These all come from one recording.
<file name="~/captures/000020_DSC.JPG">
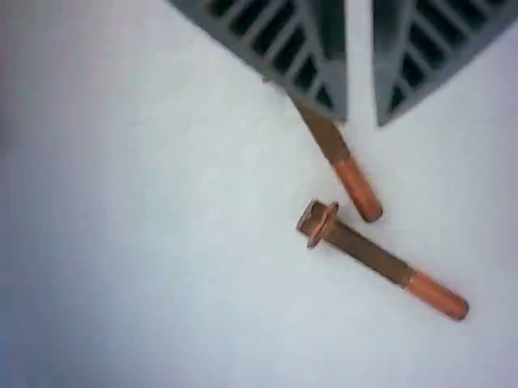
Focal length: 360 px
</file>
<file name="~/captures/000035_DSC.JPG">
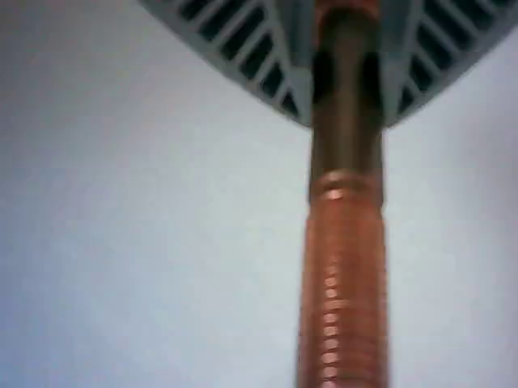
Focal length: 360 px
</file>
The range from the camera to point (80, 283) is 21.6 cm.
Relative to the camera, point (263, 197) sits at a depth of 20.1 cm.
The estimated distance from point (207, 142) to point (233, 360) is 15.6 cm.
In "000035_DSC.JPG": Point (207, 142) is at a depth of 18.5 cm.
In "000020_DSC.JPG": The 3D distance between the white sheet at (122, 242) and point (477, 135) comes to 32.4 cm.
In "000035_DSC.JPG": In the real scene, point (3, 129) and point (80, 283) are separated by 9.5 cm, point to point.
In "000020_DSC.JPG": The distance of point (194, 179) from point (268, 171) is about 6.6 cm.
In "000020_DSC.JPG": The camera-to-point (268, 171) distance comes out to 32.5 cm.
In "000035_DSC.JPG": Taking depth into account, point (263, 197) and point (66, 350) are 16.4 cm apart.
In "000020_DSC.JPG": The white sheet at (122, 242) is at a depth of 31.4 cm.
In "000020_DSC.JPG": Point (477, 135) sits 32.4 cm from the camera.
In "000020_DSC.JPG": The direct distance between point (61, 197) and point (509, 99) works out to 41.2 cm.
